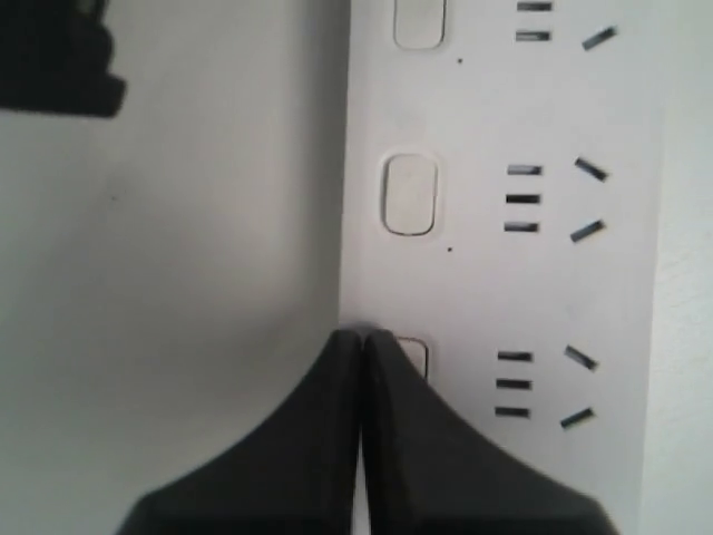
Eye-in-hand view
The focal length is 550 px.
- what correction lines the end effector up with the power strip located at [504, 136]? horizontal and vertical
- right 3.0 centimeters, up 5.2 centimeters
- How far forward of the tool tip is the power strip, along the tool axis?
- 1.6 centimeters
